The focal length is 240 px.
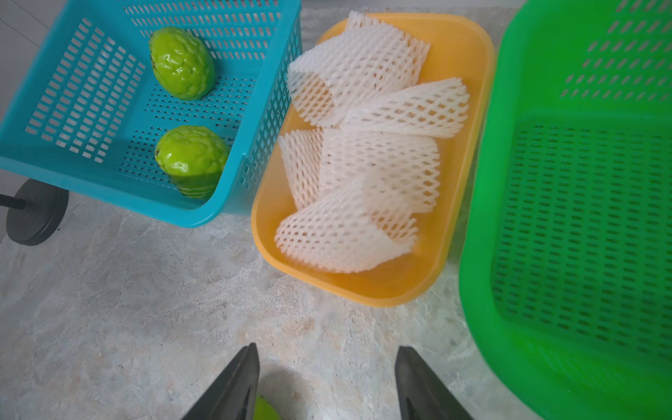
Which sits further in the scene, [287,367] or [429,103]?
[287,367]

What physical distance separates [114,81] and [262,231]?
0.369 metres

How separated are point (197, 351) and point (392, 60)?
341mm

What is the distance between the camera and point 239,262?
282 millimetres

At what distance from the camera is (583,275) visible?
0.191 meters

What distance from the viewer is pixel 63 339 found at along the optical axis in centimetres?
32.5

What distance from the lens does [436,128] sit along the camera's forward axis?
197 millimetres

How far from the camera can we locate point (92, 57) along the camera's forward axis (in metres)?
0.337

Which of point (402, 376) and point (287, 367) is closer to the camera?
point (402, 376)

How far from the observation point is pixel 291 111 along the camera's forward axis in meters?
0.225

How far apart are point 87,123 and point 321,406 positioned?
1.548 ft

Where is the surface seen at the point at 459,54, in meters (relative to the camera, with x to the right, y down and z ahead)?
(0.123, -0.143, 0.215)

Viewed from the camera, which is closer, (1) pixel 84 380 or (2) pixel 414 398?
(2) pixel 414 398

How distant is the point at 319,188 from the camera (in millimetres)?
220

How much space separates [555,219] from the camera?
0.205 m

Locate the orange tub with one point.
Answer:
(381, 290)

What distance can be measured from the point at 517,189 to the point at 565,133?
0.066m

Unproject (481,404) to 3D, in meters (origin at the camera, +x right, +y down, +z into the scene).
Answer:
(0.130, 0.140, 0.195)
